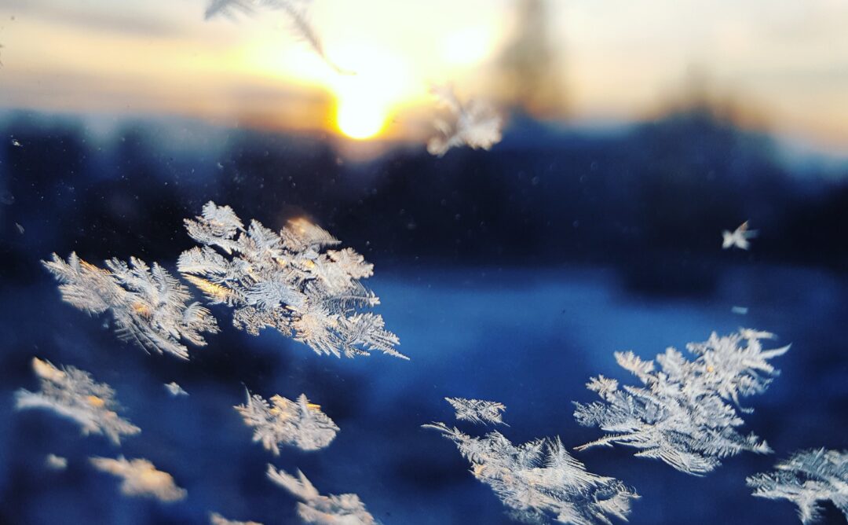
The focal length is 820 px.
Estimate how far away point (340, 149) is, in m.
0.041
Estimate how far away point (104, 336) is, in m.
0.051
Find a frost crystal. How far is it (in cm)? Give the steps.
Pixel: (286, 283)
Edge pixels: (186, 227), (404, 356)
Apparent size = sqrt((404 - 186)^2 + (356 - 227)^2) = 253 px
Physical size ≈ 1.4 cm
Distance from the camera = focal length * physical size / apparent size = 820 * 1.4 / 253 = 4.5 cm
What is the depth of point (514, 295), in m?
0.041
